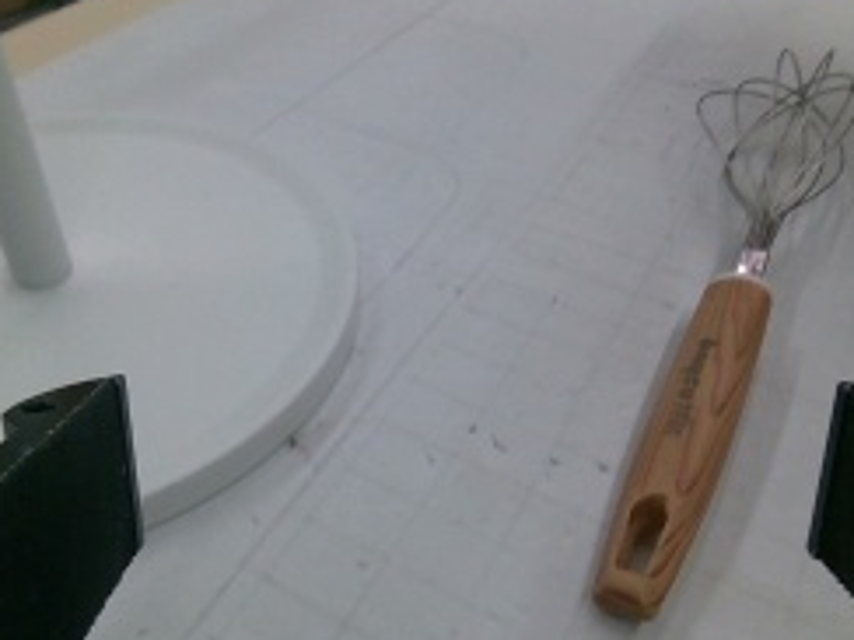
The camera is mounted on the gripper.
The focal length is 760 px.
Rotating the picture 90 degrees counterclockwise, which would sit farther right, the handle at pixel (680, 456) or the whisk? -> The handle
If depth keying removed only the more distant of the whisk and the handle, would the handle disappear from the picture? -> No
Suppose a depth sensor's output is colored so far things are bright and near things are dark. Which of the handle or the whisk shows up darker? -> The handle
